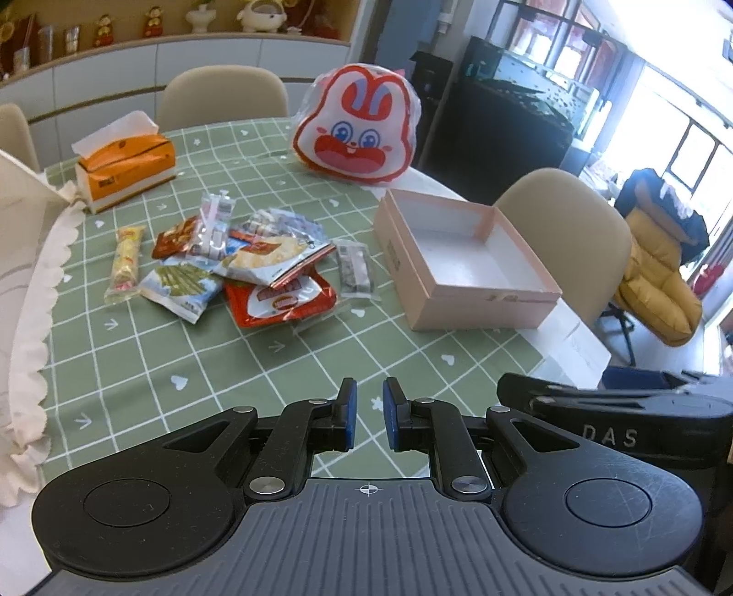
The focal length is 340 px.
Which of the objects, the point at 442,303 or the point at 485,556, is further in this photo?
the point at 442,303

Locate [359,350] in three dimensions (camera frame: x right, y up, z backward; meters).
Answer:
(-0.007, -0.046, -0.339)

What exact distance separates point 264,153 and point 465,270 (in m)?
0.426

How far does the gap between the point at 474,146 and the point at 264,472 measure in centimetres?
248.7

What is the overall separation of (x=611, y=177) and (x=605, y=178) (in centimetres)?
12.9

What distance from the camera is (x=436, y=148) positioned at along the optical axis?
7.899ft

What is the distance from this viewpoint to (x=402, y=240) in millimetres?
402

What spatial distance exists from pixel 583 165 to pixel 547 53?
5.050 ft

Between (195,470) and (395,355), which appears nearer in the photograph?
(195,470)

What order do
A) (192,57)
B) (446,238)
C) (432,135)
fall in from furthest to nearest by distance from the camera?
1. (432,135)
2. (192,57)
3. (446,238)

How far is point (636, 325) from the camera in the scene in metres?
2.026

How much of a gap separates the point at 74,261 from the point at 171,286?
6.67 inches

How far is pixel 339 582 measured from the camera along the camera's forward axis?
37mm

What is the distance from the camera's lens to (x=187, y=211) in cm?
42.4

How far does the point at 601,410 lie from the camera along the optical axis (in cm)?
10.5

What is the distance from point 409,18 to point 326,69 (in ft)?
6.080

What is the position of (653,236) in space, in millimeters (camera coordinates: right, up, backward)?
(1829, 429, -1596)

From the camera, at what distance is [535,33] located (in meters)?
2.061

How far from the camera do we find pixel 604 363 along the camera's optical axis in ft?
1.396

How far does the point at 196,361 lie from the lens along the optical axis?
281 millimetres

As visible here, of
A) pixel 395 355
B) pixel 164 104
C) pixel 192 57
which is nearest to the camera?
pixel 395 355

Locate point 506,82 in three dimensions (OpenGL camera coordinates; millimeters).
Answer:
(976, 1551, -1898)

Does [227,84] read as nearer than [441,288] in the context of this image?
No
